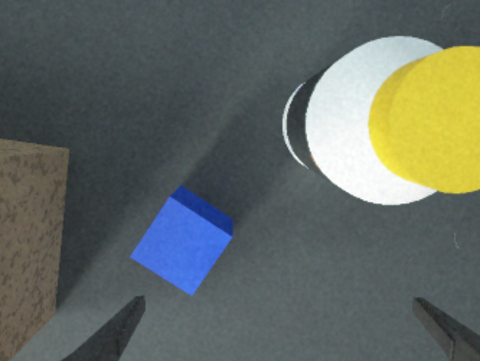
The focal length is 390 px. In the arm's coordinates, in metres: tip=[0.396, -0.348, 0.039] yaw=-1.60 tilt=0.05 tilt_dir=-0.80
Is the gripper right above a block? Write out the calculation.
Block: pixel (185, 240)
Where the gripper would land: (266, 254)
Error right in the picture ≈ -0.037 m
Error up in the picture ≈ 0.017 m
Picture right, in the arm's axes = (cos(yaw), sin(yaw)) = (cos(-1.60), sin(-1.60)) = (-0.029, -1.000)
Picture up, in the arm's axes = (-sin(yaw), cos(yaw)) = (1.000, -0.029)
Move = error right · picture right + error up · picture up = -0.037 · (-0.029, -1.000) + 0.017 · (1.000, -0.029) = (0.018, 0.037) m
New position = tip + move = (0.396, -0.348) + (0.018, 0.037) = (0.414, -0.311) m
Length of the move = √(0.018² + 0.037²) = 0.041 m
Lined up (within 0.02 m)? 0.041 ≥ 0.02, so no
